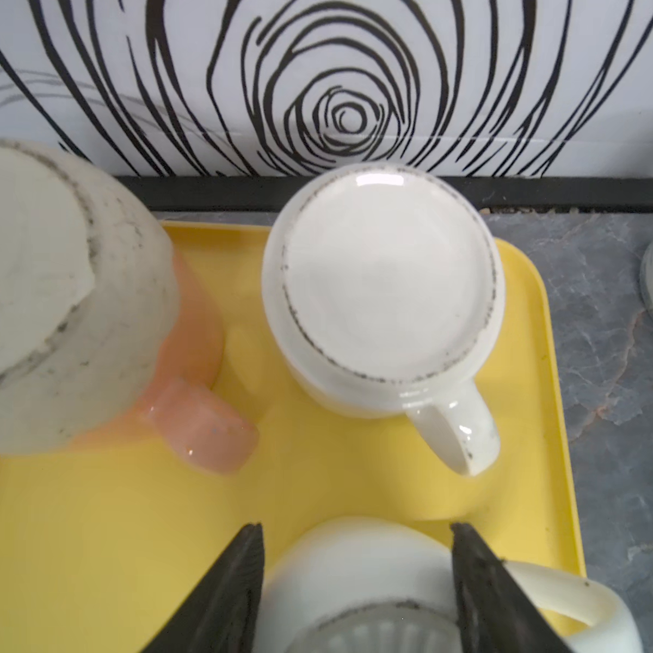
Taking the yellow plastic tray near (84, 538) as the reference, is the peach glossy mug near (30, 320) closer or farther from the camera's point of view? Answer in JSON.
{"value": "closer"}

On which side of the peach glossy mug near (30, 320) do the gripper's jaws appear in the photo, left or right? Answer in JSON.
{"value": "right"}

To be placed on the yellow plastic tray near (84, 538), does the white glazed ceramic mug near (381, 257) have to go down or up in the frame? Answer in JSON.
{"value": "down"}

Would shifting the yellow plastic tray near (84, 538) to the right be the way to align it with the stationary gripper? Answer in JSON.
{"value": true}

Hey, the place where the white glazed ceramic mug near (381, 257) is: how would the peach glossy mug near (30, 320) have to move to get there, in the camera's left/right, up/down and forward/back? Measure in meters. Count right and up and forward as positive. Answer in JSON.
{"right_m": 0.09, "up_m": 0.02, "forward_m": 0.03}

